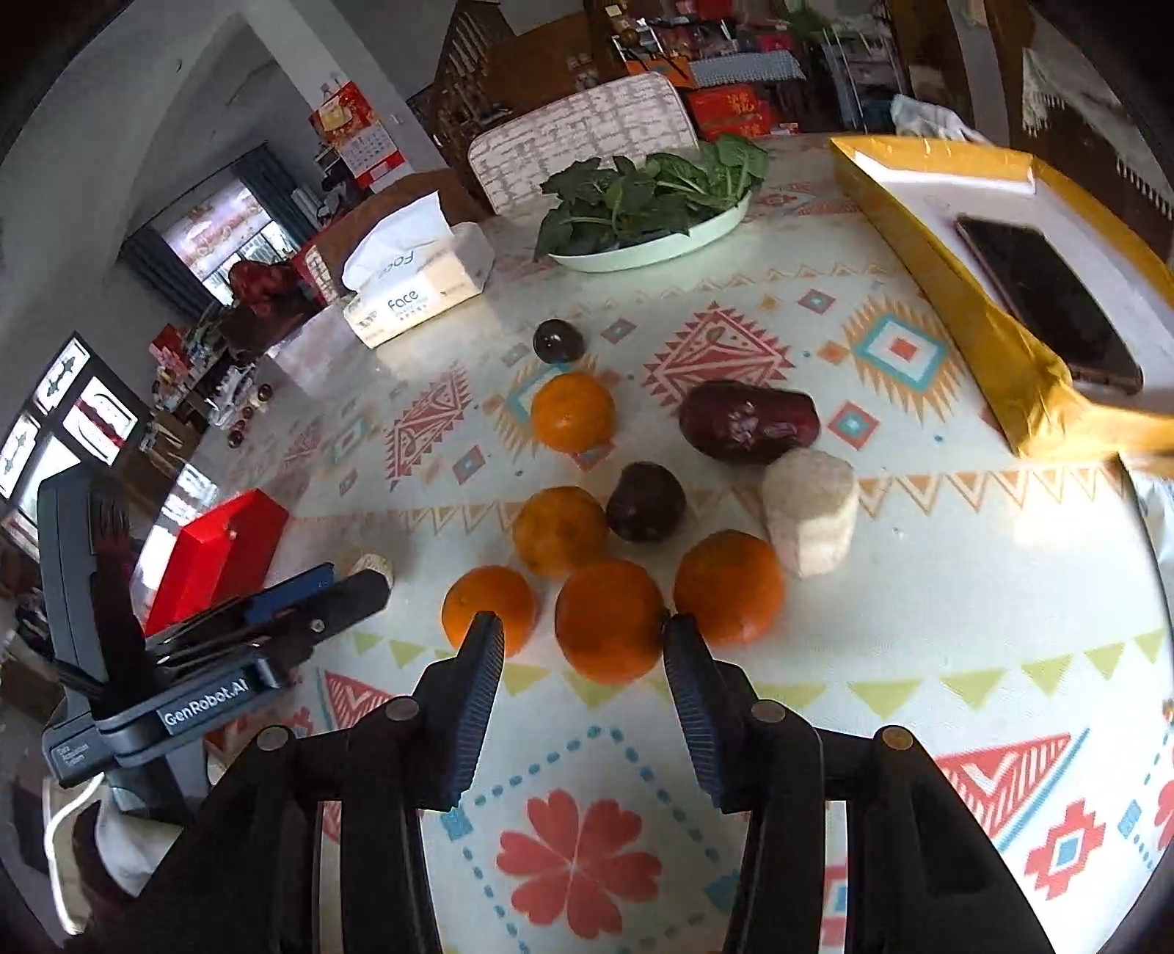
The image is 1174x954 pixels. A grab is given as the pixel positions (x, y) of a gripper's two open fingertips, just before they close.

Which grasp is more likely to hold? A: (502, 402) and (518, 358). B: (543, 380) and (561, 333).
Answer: B

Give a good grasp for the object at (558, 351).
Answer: [[508, 369], [621, 338]]

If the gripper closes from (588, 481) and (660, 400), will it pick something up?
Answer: No

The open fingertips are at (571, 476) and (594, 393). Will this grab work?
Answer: Yes

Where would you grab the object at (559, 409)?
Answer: [[551, 473], [618, 395]]

